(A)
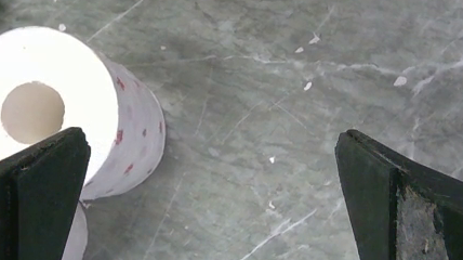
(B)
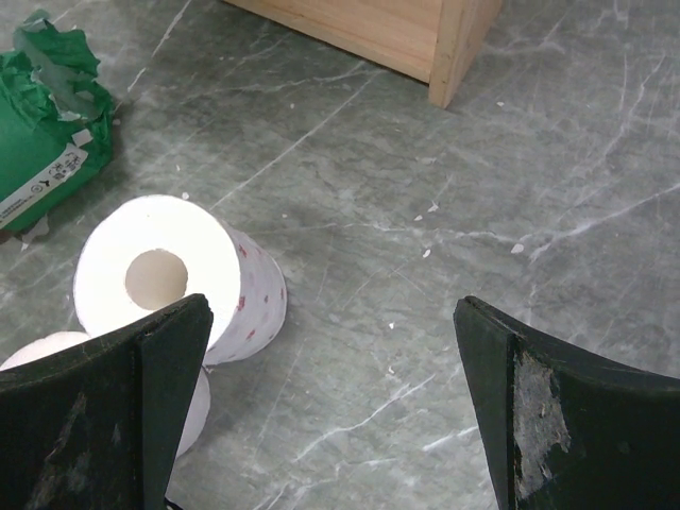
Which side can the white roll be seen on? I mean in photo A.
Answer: left
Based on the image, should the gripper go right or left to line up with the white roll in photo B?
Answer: left
